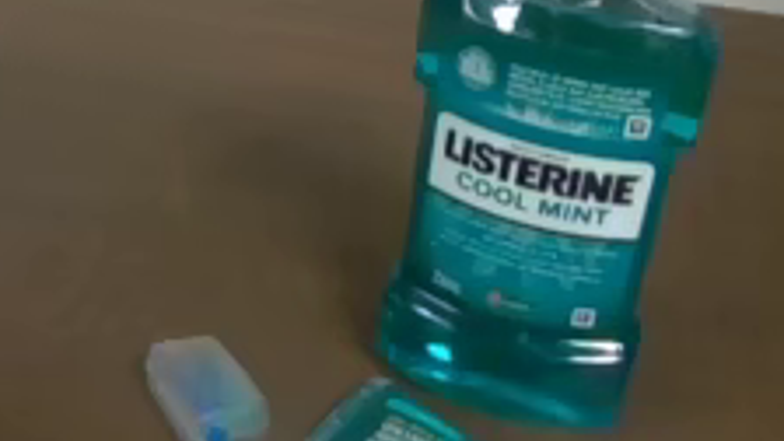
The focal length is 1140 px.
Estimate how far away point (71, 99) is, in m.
0.475
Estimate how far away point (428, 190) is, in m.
0.318
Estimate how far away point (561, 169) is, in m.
0.292
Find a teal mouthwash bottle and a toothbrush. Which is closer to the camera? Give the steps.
Teal mouthwash bottle: pixel (565, 47), depth ≈ 27.7 cm
Toothbrush: pixel (197, 379), depth ≈ 31.9 cm
Compare the depths: 27.7 < 31.9
Closer to the camera: teal mouthwash bottle
